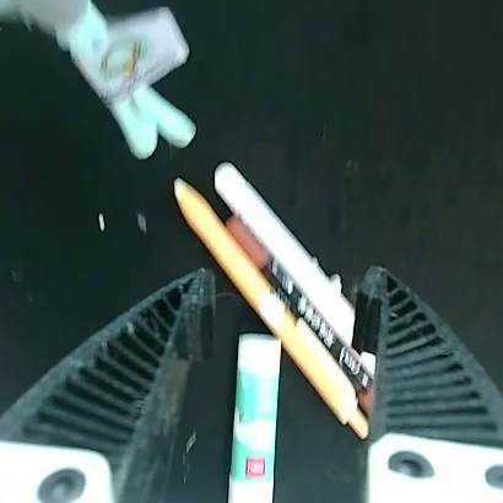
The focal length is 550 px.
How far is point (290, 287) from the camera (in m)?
0.281
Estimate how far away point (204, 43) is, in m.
0.309
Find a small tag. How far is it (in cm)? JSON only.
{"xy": [139, 54], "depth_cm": 30.9}
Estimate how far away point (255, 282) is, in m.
0.282
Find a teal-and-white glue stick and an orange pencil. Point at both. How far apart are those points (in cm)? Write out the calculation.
Teal-and-white glue stick: at (257, 411), depth ≈ 26.8 cm
Orange pencil: at (254, 288), depth ≈ 28.1 cm
Offset across the image ≈ 5.7 cm
Depth offset = 28.1 − 26.8 = 1.3 cm
Total distance = √(offset across the image² + depth offset²) = √(5.7² + 1.3²) = 5.8 cm
